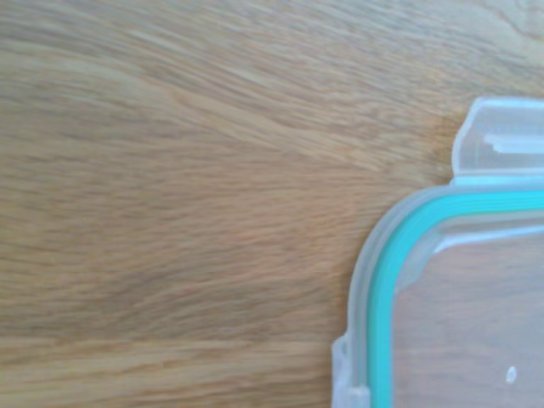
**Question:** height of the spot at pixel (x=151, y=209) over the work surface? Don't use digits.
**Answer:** Zero millimetres.

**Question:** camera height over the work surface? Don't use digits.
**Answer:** One hundred sixteen millimetres.

